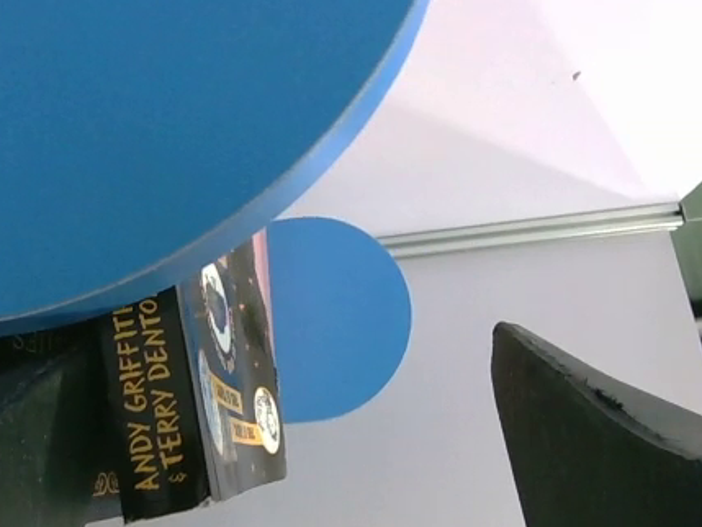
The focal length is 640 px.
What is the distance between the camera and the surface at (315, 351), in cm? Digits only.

60.6

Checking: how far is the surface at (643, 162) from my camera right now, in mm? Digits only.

769

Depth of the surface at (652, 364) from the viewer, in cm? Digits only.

86.9

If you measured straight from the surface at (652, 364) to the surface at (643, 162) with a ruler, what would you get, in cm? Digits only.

27.4

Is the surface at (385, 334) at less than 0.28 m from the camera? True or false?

False

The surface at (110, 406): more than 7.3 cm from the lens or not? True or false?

True

